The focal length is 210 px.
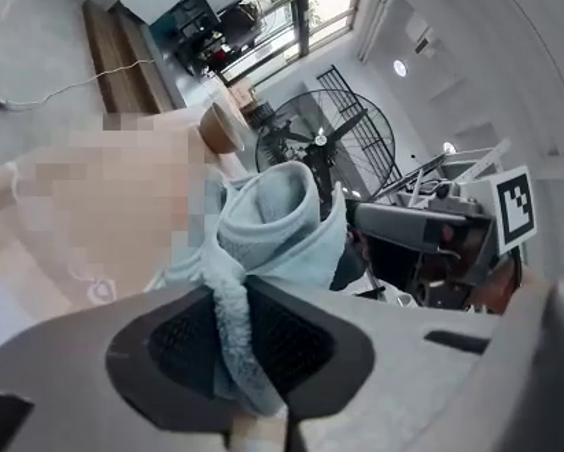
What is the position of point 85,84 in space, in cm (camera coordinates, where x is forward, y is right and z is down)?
(75.2, -126.7, -88.0)

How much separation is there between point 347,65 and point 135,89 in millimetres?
6989

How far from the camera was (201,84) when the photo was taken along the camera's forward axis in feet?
7.821

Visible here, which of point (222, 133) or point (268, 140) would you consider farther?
point (268, 140)

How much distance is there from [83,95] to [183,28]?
241.3 cm

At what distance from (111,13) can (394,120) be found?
23.744 feet

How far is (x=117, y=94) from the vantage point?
928mm

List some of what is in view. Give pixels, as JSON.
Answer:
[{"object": "towel", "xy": [272, 224]}]

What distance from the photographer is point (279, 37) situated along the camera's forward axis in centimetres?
378.8

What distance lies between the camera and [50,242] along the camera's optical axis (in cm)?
6.8

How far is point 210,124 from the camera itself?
32.4cm

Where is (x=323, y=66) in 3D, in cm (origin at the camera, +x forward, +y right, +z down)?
(537.2, 155.2, -482.5)

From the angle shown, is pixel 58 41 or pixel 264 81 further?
pixel 264 81

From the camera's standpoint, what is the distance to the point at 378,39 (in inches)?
174.70

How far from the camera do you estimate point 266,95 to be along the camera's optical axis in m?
5.280

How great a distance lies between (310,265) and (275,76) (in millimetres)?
6762

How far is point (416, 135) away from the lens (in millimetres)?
5735

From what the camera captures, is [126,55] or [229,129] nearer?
[229,129]
